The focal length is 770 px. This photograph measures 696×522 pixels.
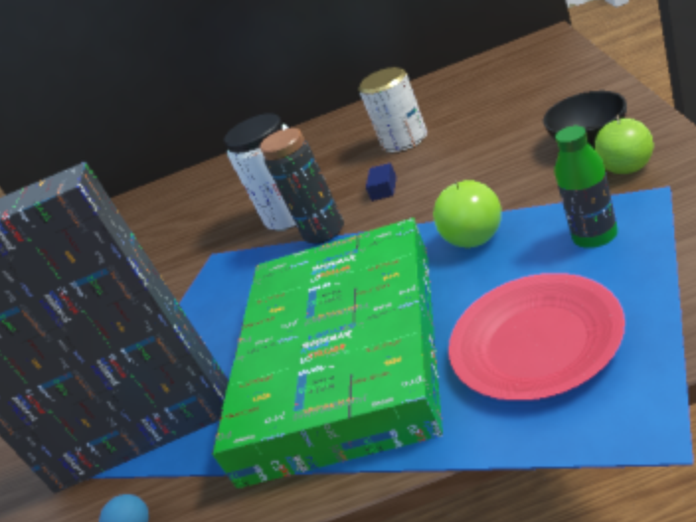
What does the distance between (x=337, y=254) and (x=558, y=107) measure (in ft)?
1.230

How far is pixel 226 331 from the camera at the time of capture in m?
0.948

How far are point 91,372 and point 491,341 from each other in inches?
15.23

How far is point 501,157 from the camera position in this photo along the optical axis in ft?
3.404

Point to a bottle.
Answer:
(584, 190)

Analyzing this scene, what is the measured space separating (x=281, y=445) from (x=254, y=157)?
45.3cm

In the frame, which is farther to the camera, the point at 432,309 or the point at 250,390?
the point at 432,309

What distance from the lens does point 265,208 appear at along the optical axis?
107.8 centimetres

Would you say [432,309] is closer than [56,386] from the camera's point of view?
No

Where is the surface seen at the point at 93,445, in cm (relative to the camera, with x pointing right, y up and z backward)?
(-25.5, -18.5, -80.6)

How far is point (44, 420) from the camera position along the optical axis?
2.557 ft

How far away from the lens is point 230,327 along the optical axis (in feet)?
3.123

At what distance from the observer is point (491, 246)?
88.0 centimetres

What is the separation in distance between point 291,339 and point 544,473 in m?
0.772

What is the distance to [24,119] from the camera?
134.7cm

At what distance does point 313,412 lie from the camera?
0.696m

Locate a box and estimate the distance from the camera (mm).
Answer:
[333,358], 744 mm

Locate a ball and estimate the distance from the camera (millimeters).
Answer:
[123, 519], 713 millimeters

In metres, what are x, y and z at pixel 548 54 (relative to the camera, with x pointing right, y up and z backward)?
(0.336, 0.347, -1.245)
